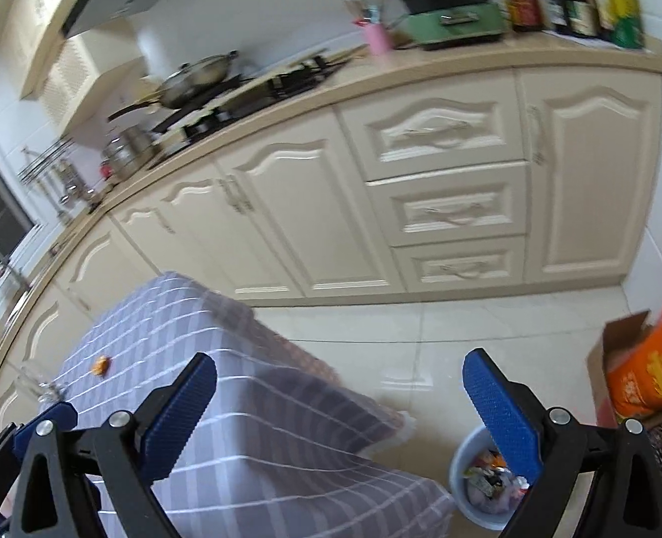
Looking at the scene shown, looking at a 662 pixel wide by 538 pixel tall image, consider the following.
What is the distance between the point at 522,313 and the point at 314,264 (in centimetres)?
74.5

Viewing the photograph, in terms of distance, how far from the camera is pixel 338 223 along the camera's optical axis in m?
0.894

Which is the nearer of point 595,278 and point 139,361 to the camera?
point 139,361

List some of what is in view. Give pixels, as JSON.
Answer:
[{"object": "cardboard box", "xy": [625, 338]}]

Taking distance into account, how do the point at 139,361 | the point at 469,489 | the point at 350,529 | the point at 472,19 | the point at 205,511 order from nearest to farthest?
the point at 205,511, the point at 350,529, the point at 139,361, the point at 472,19, the point at 469,489

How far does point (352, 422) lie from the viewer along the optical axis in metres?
0.353

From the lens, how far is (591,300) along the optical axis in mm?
777

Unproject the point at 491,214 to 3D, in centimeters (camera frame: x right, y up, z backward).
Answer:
(41.7, 14.3, -71.6)

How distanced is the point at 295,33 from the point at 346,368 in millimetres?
1293

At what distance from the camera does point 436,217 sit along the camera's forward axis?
0.779m

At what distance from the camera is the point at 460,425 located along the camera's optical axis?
742 millimetres

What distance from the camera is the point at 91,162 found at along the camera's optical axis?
1.505m

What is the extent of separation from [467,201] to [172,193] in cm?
95.3

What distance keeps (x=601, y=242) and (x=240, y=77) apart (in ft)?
4.633

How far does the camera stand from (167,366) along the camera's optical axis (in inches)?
11.49

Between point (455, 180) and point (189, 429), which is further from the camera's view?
point (455, 180)

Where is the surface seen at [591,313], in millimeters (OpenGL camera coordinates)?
(871, -152, -751)

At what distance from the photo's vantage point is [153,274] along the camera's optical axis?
1.430m
